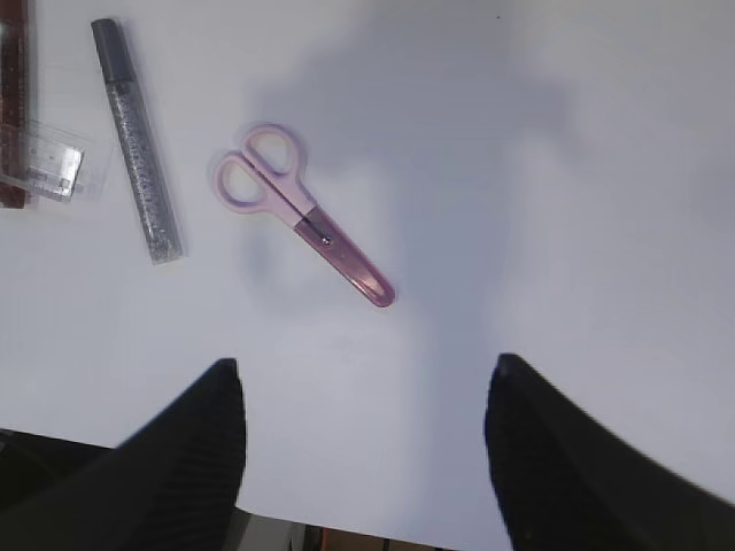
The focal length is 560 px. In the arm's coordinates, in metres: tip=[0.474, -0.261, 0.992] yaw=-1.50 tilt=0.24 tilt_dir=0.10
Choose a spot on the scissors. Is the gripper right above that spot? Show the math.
Scissors: at (284, 198)
Going straight down, the gripper lands at: (360, 233)
Offset right in the image ≈ -0.043 m
Offset up in the image ≈ 0.020 m
Image right, in the arm's axes = (cos(yaw), sin(yaw)) = (cos(-1.50), sin(-1.50)) = (0.071, -0.997)
Image up, in the arm's axes = (-sin(yaw), cos(yaw)) = (0.997, 0.071)
Move = offset right × image right + offset up × image up = -0.043 × (0.071, -0.997) + 0.020 × (0.997, 0.071) = (0.017, 0.044) m
Target = tip + move = (0.474, -0.261) + (0.017, 0.044) = (0.491, -0.217) m
Length of the move = √(0.017² + 0.044²) = 0.047 m
Lined up (within 0.02 m)? 0.047 ≥ 0.02, so no
